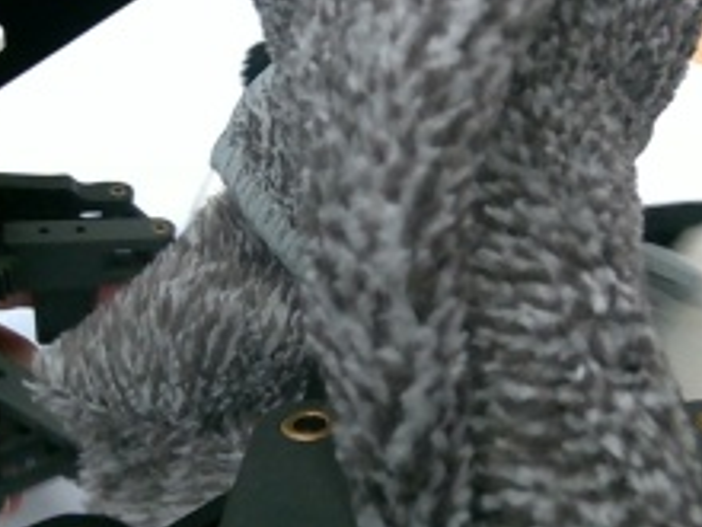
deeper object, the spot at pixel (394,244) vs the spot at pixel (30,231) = The spot at pixel (30,231)
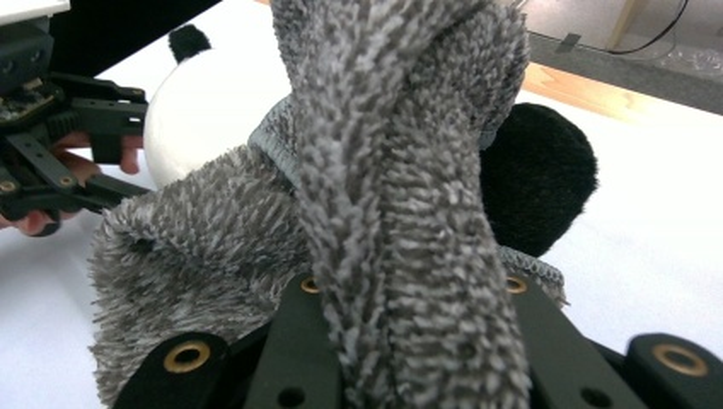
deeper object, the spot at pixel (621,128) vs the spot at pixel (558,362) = The spot at pixel (621,128)
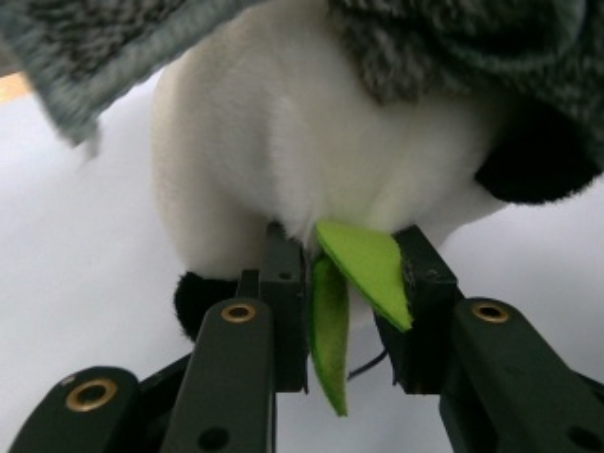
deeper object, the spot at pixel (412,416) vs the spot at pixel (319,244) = The spot at pixel (412,416)
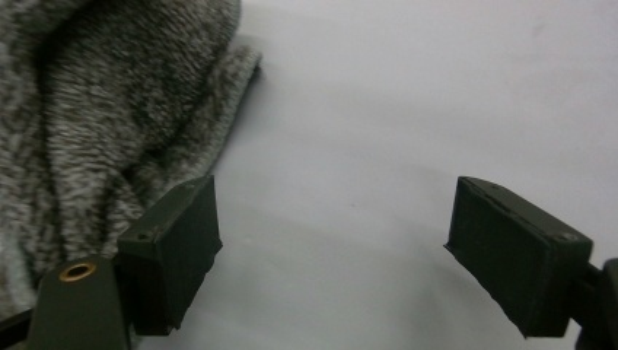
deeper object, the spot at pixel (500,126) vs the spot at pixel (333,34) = The spot at pixel (333,34)
